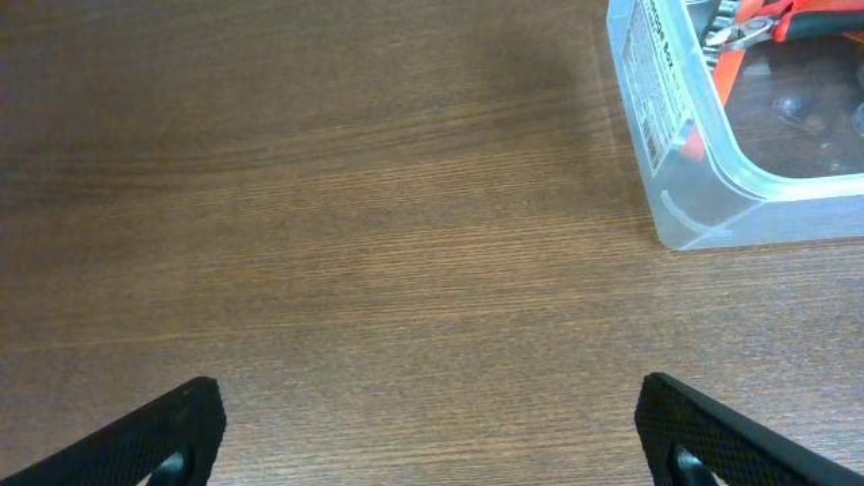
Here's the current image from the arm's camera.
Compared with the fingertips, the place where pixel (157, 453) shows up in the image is lower.
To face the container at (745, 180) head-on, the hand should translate 10.3 cm to the right and 2.8 cm up.
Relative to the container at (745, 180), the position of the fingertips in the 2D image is lower.
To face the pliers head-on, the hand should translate 17.8 cm to the right and 7.5 cm up.
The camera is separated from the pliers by 22.9 cm.
